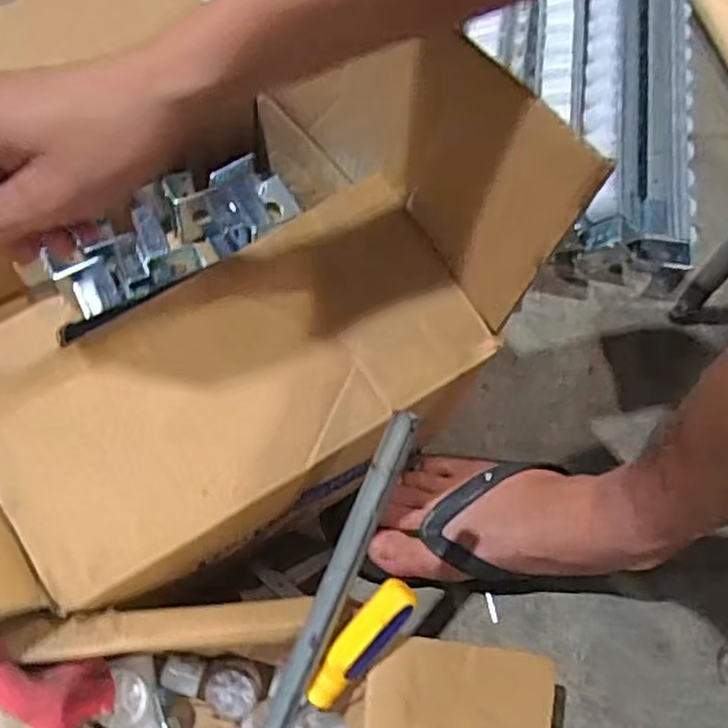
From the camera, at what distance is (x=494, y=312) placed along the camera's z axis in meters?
0.450

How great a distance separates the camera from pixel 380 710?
0.378 meters

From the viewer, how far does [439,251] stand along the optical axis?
17.98 inches

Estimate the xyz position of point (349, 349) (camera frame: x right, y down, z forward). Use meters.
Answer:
(-0.012, -0.007, 0.442)

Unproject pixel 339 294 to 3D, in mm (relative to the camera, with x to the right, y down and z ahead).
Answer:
(-19, -41, 447)

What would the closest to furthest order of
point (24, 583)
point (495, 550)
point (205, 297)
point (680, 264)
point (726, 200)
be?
point (24, 583) < point (205, 297) < point (495, 550) < point (680, 264) < point (726, 200)

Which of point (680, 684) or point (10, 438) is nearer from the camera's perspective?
point (10, 438)

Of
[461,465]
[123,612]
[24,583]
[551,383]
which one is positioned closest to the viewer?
[24,583]

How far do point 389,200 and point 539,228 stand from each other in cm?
10.8

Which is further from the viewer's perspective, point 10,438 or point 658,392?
point 658,392

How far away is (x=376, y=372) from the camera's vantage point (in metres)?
0.440

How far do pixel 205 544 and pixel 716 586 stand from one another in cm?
40.5

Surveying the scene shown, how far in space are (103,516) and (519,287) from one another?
26.8 centimetres

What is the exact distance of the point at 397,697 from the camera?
38.3 centimetres

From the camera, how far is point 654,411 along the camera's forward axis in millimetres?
658

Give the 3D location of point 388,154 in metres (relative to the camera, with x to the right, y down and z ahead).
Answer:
(0.010, -0.129, 0.463)

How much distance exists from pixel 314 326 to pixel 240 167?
0.210 metres

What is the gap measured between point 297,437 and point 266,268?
0.351 ft

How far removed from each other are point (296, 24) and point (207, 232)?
286 mm

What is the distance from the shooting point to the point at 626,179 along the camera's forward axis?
0.747 meters

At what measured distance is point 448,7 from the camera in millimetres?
328

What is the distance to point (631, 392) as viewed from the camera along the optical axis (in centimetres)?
66.8

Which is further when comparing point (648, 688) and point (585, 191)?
point (648, 688)
